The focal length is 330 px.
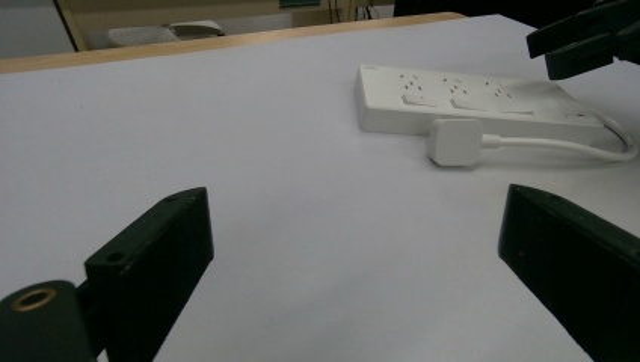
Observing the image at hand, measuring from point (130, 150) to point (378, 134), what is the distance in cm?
19.9

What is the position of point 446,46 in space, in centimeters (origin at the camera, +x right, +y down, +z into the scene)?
(18.2, -19.6, 47.1)

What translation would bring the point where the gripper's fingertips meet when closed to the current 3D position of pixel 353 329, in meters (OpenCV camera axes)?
(0.007, 0.065, 0.047)

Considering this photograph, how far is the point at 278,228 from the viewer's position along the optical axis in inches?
7.97

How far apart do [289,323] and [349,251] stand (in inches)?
2.18

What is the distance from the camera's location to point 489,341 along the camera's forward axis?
0.16 metres

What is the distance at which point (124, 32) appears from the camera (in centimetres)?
168.4

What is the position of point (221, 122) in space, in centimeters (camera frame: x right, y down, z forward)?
(-8.5, -5.0, 28.2)

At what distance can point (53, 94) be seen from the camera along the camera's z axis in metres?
0.29

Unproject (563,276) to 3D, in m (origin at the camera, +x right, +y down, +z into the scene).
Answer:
(0.056, 0.022, 0.075)

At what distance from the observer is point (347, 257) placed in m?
0.19

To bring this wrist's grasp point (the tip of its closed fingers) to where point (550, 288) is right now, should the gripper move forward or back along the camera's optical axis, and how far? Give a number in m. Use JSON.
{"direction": "back", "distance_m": 0.035}

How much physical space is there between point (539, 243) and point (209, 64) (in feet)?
1.20

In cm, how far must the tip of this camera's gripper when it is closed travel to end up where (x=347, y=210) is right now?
10.6

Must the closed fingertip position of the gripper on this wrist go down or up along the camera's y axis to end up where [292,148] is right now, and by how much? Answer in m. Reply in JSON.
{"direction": "up", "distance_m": 0.034}

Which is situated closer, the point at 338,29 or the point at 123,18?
the point at 338,29

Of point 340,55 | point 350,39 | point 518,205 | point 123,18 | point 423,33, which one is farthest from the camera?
point 123,18

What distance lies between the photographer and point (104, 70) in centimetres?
33.6

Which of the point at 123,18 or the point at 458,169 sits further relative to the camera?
the point at 123,18

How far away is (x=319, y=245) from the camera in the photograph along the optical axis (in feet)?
0.64

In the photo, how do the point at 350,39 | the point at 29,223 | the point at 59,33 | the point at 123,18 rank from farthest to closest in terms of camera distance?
the point at 123,18, the point at 59,33, the point at 350,39, the point at 29,223

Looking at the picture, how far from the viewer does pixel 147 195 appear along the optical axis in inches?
8.43

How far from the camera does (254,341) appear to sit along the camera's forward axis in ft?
0.50

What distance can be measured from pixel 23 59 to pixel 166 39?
58.70 inches

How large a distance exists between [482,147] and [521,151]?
0.06m

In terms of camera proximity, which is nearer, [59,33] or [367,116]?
[367,116]

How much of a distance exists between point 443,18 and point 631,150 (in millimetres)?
412
